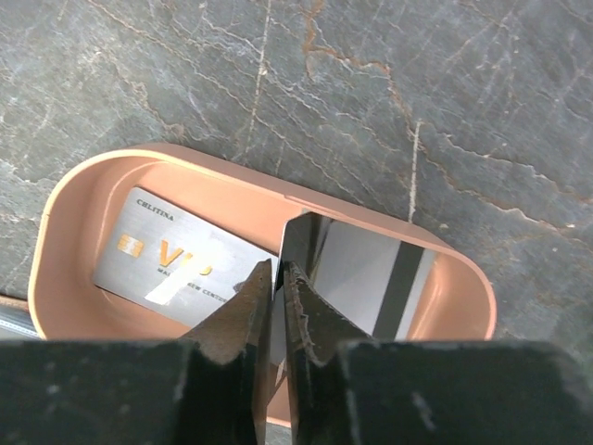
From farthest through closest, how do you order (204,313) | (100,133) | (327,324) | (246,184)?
(204,313)
(100,133)
(246,184)
(327,324)

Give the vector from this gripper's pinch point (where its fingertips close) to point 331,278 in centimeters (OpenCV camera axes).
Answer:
(2.4, 1.0, 4.9)

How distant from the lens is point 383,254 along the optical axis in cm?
19.8

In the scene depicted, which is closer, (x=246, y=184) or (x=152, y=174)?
(x=246, y=184)

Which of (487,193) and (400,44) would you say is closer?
(400,44)

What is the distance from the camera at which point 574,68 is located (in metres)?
0.191

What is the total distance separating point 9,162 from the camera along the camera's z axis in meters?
0.177

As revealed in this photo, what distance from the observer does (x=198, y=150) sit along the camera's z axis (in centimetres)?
18.4

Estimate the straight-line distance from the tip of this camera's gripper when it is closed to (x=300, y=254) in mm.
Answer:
32

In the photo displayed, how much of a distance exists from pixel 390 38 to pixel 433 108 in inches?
1.48

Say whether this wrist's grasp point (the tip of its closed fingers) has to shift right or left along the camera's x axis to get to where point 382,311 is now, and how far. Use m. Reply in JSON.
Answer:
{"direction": "right", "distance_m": 0.051}

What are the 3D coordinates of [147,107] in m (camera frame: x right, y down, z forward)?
(-0.067, -0.052, 0.177)

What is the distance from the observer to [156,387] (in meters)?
0.031

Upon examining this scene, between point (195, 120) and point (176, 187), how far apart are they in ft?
0.105

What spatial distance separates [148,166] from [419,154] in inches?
5.01

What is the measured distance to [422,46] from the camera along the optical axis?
181 mm

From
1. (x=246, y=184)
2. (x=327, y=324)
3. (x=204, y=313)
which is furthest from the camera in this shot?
(x=204, y=313)

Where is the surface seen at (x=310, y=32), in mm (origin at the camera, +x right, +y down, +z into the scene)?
(6, -83, 175)

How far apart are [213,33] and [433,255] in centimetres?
14.5

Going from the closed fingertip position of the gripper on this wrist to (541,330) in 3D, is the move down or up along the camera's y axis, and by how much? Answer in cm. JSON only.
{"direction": "down", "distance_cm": 4.4}

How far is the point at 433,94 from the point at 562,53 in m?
0.063

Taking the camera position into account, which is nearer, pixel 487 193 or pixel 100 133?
pixel 100 133

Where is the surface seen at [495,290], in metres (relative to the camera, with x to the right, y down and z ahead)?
(0.108, 0.037, 0.220)

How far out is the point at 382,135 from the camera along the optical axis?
191 mm

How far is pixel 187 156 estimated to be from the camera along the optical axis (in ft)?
0.512

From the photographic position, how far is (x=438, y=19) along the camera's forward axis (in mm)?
179
